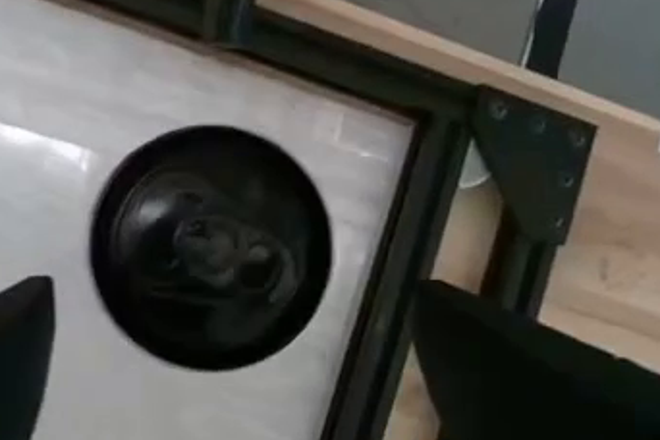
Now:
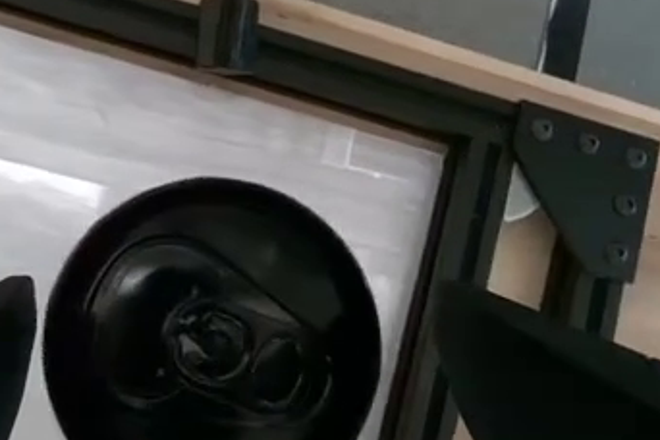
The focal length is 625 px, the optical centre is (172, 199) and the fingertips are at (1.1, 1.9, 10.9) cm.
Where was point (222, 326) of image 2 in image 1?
[219, 233]
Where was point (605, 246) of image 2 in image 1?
[543, 213]
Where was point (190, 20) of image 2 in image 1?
out of view
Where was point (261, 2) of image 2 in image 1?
out of view
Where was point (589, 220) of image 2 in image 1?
[531, 191]
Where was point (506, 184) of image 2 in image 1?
[463, 156]
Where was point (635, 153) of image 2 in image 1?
[575, 135]
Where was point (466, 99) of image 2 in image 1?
[433, 81]
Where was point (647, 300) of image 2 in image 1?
[579, 263]
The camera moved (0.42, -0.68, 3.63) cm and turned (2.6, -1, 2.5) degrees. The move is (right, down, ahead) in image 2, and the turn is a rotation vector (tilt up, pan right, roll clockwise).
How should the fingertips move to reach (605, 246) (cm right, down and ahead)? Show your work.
In image 1: (543, 213)
Lens distortion: small
Without the rotation = (543, 213) rotated by (-2.6, 1, -2.5) degrees = (559, 225)
Parallax in x = 559 - 605 = -46 px
Pixels from centre = 559 - 172 = 387 px
Depth = (focal length · move right - pixels from centre · move ahead) / parallax = (625 · 0.42 - 387 · 3.63) / (-46) = (262.5 - 1404.81) / (-46) = -1142.31 / (-46) = 24.8 cm
Right of the camera ≈ 17.4 cm
Down from the camera ≈ 1.9 cm
From the fingertips = (right, down, depth) - fingertips = (17.4, 1.9, 24.8) - (1.1, 1.9, 10.9) = (16.3, 0.0, 13.9) cm
Between the fingers? no
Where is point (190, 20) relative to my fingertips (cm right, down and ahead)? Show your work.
In image 1: out of view, so can't triangulate
Depth by eye ≈ 25.4 cm
Right of the camera = (x - centre x) · depth / focal length = (190 - 172) · 25.4 / 625 = 0.7 cm
Down from the camera = (y - centre y) · depth / focal length = (20 - 199) · 25.4 / 625 = -7.3 cm
From the fingertips = (right, down, depth) - fingertips = (0.7, -7.3, 25.4) - (1.1, 1.9, 10.9) = (-0.4, -9.2, 14.5) cm
Between the fingers? no
